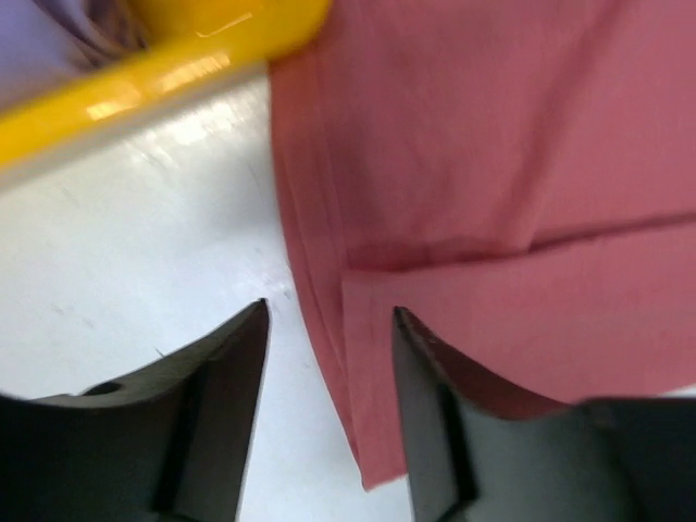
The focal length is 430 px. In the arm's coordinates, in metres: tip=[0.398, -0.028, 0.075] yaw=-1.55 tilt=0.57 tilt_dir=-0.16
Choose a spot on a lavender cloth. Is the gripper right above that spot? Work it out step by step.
Lavender cloth: at (54, 40)
Going straight down, the gripper lands at: (321, 261)
Error right in the image ~ -0.072 m
Error up in the image ~ 0.085 m
Image right, in the arm's axes = (cos(yaw), sin(yaw)) = (cos(-1.55), sin(-1.55)) = (0.021, -1.000)
Image up, in the arm's axes = (-sin(yaw), cos(yaw)) = (1.000, 0.021)
Move = error right * image right + error up * image up = -0.072 * (0.021, -1.000) + 0.085 * (1.000, 0.021) = (0.083, 0.074) m
Target = tip + move = (0.398, -0.028) + (0.083, 0.074) = (0.481, 0.046) m
Distance to move = sqrt(0.083**2 + 0.074**2) = 0.111 m
Lined up (within 0.02 m)? 0.111 >= 0.02, so no
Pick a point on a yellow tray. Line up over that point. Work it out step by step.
Yellow tray: at (201, 38)
Going straight down, the gripper lands at: (321, 261)
Error right in the image ~ -0.035 m
Error up in the image ~ 0.086 m
Image right, in the arm's axes = (cos(yaw), sin(yaw)) = (cos(-1.55), sin(-1.55)) = (0.021, -1.000)
Image up, in the arm's axes = (-sin(yaw), cos(yaw)) = (1.000, 0.021)
Move = error right * image right + error up * image up = -0.035 * (0.021, -1.000) + 0.086 * (1.000, 0.021) = (0.085, 0.037) m
Target = tip + move = (0.398, -0.028) + (0.085, 0.037) = (0.483, 0.009) m
Distance to move = sqrt(0.085**2 + 0.037**2) = 0.093 m
Lined up before moving (within 0.02 m)? 0.093 >= 0.02, so no
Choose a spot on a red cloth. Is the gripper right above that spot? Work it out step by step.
Red cloth: at (486, 158)
Going straight down, the gripper lands at: (321, 261)
Error right in the image ~ 0.078 m
Error up in the image ~ 0.049 m
Image right, in the arm's axes = (cos(yaw), sin(yaw)) = (cos(-1.55), sin(-1.55)) = (0.021, -1.000)
Image up, in the arm's axes = (-sin(yaw), cos(yaw)) = (1.000, 0.021)
Move = error right * image right + error up * image up = 0.078 * (0.021, -1.000) + 0.049 * (1.000, 0.021) = (0.051, -0.077) m
Target = tip + move = (0.398, -0.028) + (0.051, -0.077) = (0.449, -0.105) m
Distance to move = sqrt(0.051**2 + (-0.077)**2) = 0.092 m
Lined up (within 0.02 m)? 0.092 >= 0.02, so no
